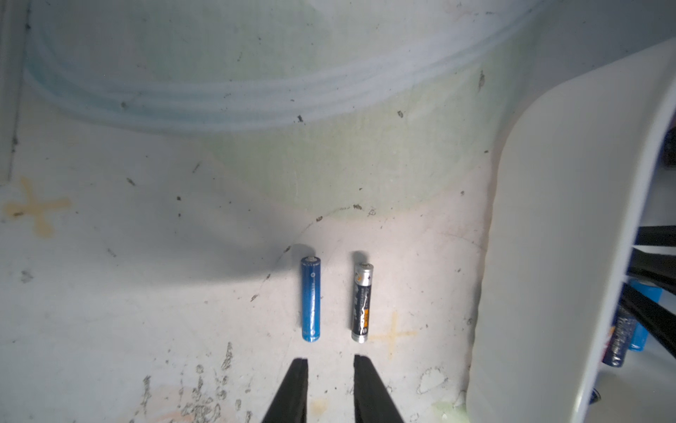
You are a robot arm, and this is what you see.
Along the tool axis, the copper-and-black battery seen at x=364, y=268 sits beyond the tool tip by 4 cm.
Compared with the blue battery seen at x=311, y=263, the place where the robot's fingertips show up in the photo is lower.
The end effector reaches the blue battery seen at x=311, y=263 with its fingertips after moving 1 cm to the left, 2 cm up and 4 cm forward.
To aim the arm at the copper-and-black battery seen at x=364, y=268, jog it 2 cm to the right and 1 cm up.
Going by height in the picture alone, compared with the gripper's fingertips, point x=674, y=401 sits lower.
